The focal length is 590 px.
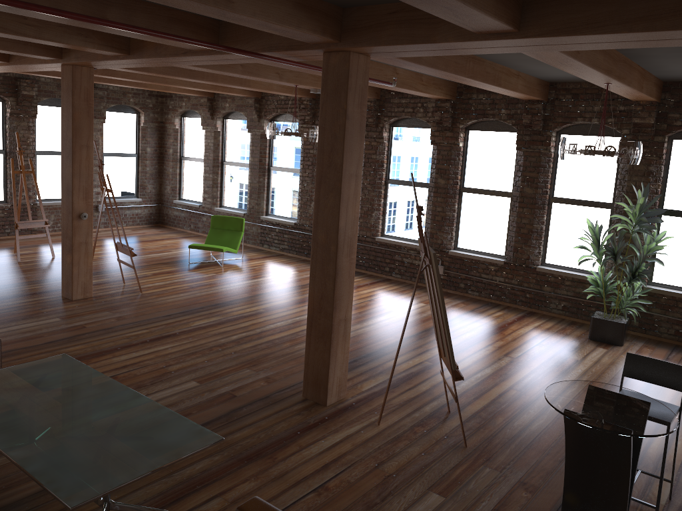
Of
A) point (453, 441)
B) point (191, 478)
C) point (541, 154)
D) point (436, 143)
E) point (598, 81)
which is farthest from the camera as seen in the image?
point (436, 143)

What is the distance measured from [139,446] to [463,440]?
264cm

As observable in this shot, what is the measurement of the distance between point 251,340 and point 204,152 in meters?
7.49

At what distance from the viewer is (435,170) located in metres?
9.78

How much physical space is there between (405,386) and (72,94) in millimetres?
5471

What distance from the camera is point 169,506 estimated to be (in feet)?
12.2

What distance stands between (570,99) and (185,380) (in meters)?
6.36

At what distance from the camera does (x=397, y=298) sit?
916 centimetres

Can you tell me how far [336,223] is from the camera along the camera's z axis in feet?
16.5

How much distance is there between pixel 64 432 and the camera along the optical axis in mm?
3436

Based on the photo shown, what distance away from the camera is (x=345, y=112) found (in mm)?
4883

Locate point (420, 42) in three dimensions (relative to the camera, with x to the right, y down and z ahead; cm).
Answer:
(58, -135, 427)

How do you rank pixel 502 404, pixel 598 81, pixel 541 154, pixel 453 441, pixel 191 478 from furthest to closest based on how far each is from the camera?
pixel 541 154, pixel 598 81, pixel 502 404, pixel 453 441, pixel 191 478

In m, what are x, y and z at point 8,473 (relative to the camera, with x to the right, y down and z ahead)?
(-2.22, 1.64, 3.95)

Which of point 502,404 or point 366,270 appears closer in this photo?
point 502,404

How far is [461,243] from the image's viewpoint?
9763mm

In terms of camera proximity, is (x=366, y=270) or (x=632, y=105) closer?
(x=632, y=105)

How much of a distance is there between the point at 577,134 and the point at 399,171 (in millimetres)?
3058

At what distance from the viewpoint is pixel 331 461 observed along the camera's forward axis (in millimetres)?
4369

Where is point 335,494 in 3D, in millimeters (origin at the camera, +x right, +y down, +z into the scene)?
(-38, 1790, 3970)

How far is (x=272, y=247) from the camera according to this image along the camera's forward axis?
12224 mm

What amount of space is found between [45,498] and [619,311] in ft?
23.9

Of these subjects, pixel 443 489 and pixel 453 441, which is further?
pixel 453 441
